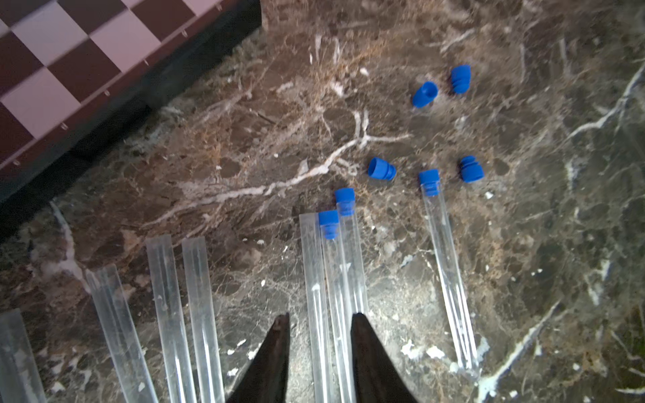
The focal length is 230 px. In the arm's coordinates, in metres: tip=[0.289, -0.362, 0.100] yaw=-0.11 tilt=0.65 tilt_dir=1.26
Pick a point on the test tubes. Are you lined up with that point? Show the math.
Test tubes: at (313, 279)
Where the gripper would land if lowered vertically: (301, 282)
Gap right in the image ≈ 0.010 m
Gap up in the image ≈ 0.002 m
Image right, in the arm's axes = (cos(yaw), sin(yaw)) = (cos(-0.11), sin(-0.11)) = (0.994, -0.110)
Image up, in the arm's axes = (-sin(yaw), cos(yaw)) = (0.110, 0.994)
Move = gap right * image right + gap up * image up = 0.010 * (0.994, -0.110) + 0.002 * (0.110, 0.994) = (0.010, 0.001) m
New position = tip + move = (0.289, -0.362) + (0.010, 0.001) = (0.299, -0.361) m
Length of the move = sqrt(0.010^2 + 0.001^2) = 0.010 m
Lined up (within 0.02 m)? 0.010 < 0.02, so yes
